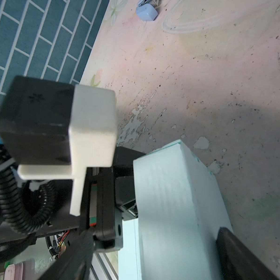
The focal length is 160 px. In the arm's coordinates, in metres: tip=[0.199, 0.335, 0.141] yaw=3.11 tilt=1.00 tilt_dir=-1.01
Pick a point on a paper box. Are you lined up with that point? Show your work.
Paper box: pixel (171, 195)
Spot straight below the gripper: (150, 237)
Error right in the image ≈ 0.012 m
Error up in the image ≈ 0.022 m
Image right, in the arm's axes = (cos(yaw), sin(yaw)) = (cos(3.11), sin(3.11)) = (-1.000, 0.032)
Image up, in the arm's axes = (-sin(yaw), cos(yaw)) = (-0.032, -1.000)
Move = error right × image right + error up × image up = 0.012 × (-1.000, 0.032) + 0.022 × (-0.032, -1.000) = (-0.013, -0.022) m
New position = tip + move = (0.199, 0.335) + (-0.013, -0.022) = (0.186, 0.313) m
Distance to move = √((-0.013)² + (-0.022)²) = 0.026 m
Lined up (within 0.02 m)? 0.026 ≥ 0.02, so no
